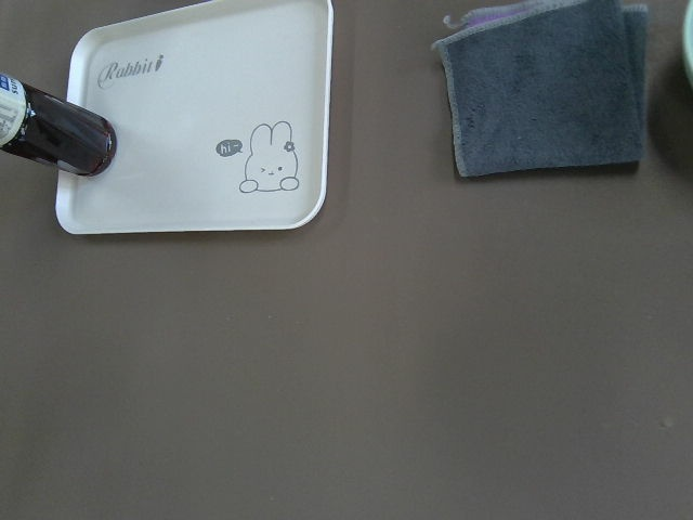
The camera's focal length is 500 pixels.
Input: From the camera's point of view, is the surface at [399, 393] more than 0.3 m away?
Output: Yes
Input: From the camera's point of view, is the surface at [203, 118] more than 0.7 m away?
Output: No
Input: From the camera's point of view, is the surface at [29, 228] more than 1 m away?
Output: No
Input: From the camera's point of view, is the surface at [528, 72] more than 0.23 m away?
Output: Yes
